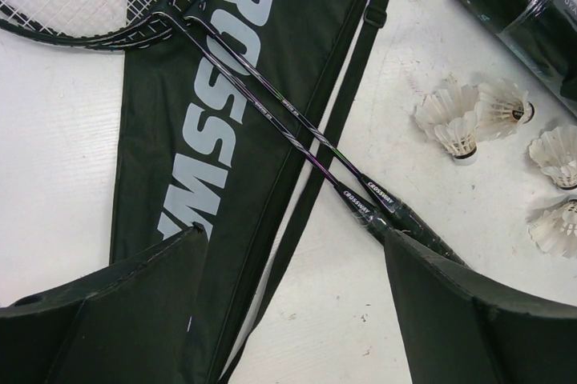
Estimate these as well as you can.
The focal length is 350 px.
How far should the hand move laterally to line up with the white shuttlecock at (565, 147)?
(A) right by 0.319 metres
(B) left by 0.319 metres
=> A
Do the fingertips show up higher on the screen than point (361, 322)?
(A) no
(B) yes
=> B
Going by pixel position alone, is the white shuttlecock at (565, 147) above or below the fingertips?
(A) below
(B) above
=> B
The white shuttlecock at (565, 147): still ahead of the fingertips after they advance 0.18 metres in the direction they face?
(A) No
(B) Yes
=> B
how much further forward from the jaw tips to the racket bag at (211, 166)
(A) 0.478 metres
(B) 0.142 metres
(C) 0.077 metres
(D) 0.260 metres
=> B
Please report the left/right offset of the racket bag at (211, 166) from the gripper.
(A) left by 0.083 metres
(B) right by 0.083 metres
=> A
